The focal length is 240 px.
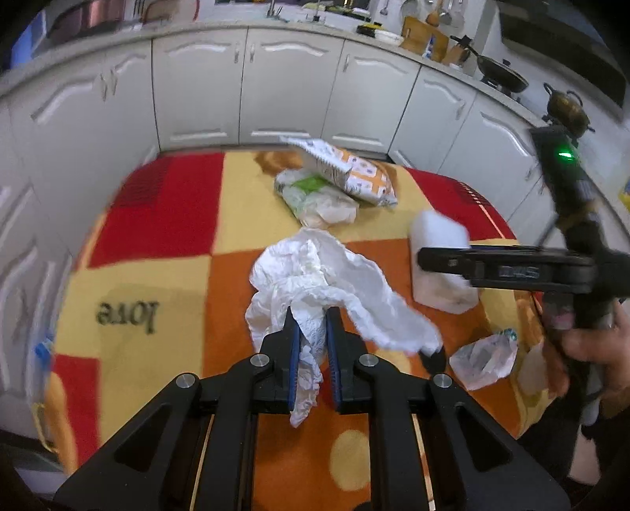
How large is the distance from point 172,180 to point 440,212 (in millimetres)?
329

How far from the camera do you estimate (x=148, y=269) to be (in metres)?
0.162

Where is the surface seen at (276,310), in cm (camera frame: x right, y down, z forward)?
(-1.9, 2.8, 12.4)

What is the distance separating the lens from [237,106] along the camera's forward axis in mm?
997

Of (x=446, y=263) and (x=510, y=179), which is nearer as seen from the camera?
(x=446, y=263)

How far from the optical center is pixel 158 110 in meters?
0.865

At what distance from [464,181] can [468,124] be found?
261mm

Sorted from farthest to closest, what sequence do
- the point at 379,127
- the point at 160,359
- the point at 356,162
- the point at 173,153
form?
the point at 379,127 → the point at 173,153 → the point at 356,162 → the point at 160,359

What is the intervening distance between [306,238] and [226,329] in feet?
0.266

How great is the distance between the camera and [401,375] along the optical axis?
7.3 cm

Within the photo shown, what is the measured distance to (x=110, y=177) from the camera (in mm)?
566

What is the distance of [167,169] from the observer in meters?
0.242

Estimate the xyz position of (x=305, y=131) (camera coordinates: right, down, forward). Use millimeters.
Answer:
(-35, -689, 1208)

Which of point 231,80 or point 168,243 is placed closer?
point 168,243

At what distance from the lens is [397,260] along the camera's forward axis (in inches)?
8.35

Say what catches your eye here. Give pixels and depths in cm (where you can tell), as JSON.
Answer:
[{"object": "small crumpled wrapper", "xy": [484, 358], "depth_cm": 13.1}, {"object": "clear plastic bag", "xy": [315, 197]}, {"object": "crumpled white paper", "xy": [315, 267], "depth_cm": 14.6}, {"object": "foam block", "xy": [437, 232], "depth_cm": 20.0}]

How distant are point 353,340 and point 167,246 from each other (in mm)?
168

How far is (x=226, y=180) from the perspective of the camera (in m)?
0.244
